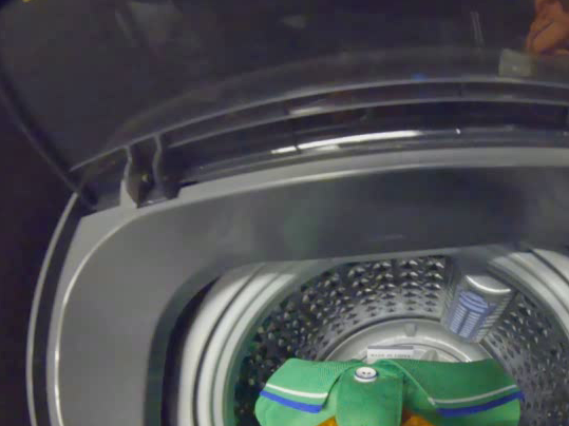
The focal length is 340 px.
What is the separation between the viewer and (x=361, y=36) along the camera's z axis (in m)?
0.12

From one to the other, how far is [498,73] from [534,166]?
5.3 cm

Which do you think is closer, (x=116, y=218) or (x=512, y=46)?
(x=512, y=46)

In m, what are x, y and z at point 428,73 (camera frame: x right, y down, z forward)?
(0.055, -0.073, 0.128)

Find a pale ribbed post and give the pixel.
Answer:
(476,305)

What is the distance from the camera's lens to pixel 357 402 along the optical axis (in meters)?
0.11

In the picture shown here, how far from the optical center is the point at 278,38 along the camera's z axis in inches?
5.26

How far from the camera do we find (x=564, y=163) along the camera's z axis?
0.10 metres

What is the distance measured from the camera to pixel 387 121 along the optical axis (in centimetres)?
14.8

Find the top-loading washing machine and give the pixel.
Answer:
(368, 212)

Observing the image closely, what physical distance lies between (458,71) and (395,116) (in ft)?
0.13

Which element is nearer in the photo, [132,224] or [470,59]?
[470,59]

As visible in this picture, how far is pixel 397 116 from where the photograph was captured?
0.15m

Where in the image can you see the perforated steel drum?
[537,359]

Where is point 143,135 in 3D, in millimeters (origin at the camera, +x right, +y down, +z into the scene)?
(-81, -53, 174)

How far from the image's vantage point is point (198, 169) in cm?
18.1

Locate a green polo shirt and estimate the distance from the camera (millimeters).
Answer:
[384,402], 105 millimeters

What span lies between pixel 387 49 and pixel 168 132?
0.379ft

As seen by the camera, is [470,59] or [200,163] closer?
[470,59]

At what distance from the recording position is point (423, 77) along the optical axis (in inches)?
5.09

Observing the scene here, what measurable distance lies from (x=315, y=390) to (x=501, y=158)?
0.14 m
